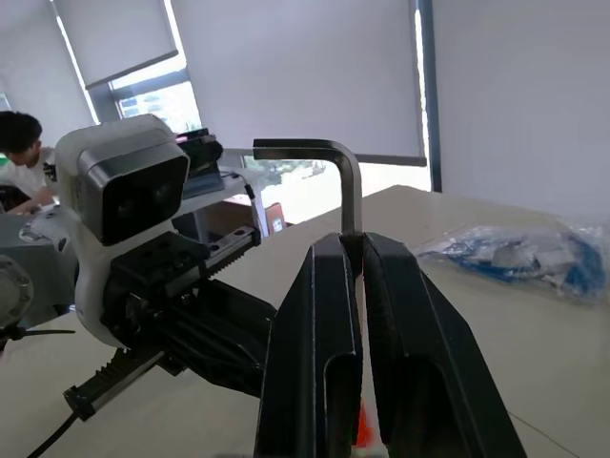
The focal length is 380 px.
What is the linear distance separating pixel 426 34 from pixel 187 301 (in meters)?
0.923

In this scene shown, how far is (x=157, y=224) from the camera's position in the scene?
0.178 metres

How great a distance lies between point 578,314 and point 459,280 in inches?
5.39

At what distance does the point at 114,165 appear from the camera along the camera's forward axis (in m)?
0.140

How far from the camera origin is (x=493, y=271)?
0.518 m

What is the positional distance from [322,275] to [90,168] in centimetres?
10.7

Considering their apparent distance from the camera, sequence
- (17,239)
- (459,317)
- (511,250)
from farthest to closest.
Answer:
(511,250) → (17,239) → (459,317)

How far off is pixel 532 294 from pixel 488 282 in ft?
0.171

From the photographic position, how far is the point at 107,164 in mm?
139

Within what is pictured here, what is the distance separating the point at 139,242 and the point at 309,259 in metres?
0.122

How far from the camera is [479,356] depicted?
6.2 centimetres

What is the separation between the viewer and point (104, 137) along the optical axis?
0.476 feet

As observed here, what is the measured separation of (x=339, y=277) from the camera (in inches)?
2.89

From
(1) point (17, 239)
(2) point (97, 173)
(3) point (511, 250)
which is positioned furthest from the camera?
(3) point (511, 250)

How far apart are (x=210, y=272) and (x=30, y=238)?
106 mm

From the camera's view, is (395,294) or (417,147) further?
(417,147)

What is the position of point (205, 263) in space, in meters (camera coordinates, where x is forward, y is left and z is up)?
(0.179, 0.044, -0.017)

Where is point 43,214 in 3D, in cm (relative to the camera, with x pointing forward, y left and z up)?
(21.5, 14.6, 0.8)

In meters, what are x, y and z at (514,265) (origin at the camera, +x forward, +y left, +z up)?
(0.507, -0.289, -0.050)

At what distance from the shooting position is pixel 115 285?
16.9cm

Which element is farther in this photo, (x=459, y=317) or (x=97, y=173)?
(x=97, y=173)

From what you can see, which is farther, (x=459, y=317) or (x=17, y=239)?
(x=17, y=239)

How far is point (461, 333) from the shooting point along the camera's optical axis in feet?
0.212
